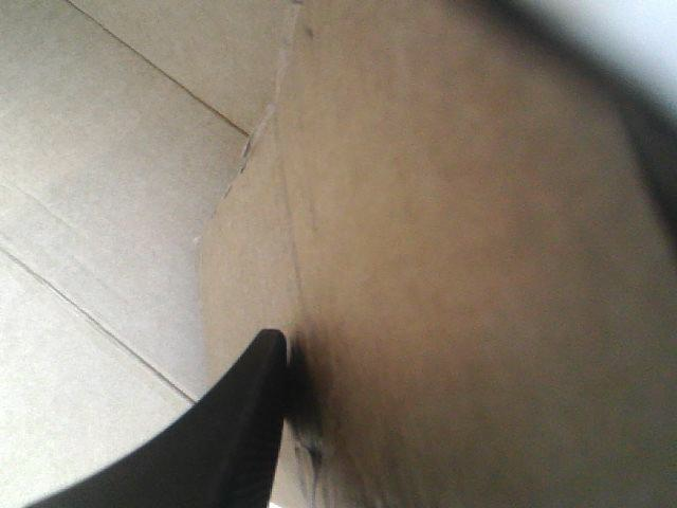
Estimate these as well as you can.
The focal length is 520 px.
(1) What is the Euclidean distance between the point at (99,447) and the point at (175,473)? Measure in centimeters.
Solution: 15.9 cm
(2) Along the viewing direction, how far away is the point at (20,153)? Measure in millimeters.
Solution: 220 mm
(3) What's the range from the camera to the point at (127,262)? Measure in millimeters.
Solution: 212 mm
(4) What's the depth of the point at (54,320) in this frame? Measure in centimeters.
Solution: 20.7 cm
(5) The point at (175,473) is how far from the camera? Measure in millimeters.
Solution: 66 mm
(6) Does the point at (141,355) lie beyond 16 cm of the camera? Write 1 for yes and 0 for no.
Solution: 1
